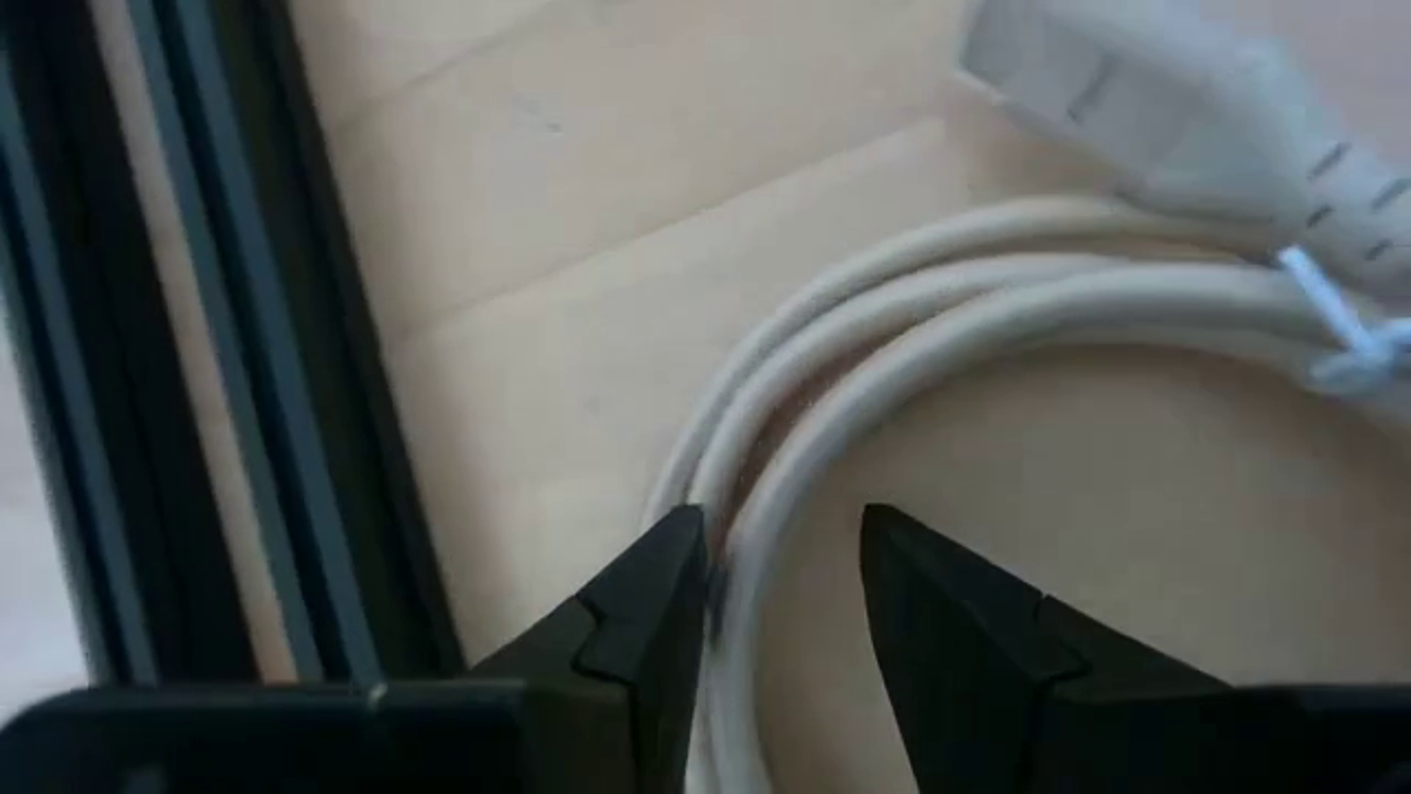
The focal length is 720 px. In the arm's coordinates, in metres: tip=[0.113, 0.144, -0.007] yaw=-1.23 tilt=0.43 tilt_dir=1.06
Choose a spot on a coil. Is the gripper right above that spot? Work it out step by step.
Coil: at (739, 594)
Spot straight below the gripper: (777, 529)
Error right in the image ~ -0.004 m
Error up in the image ~ -0.008 m
Image right, in the arm's axes = (cos(yaw), sin(yaw)) = (cos(-1.23), sin(-1.23)) = (0.334, -0.942)
Image up, in the arm's axes = (-sin(yaw), cos(yaw)) = (0.942, 0.334)
Move = error right * image right + error up * image up = -0.004 * (0.334, -0.942) + (-0.008) * (0.942, 0.334) = (-0.009, 0.001) m
Goal = tip + move = (0.113, 0.144) + (-0.009, 0.001) = (0.104, 0.145) m
Distance to move = sqrt((-0.009)**2 + 0.001**2) = 0.009 m
Lined up (within 0.02 m)? 0.009 < 0.02, so yes
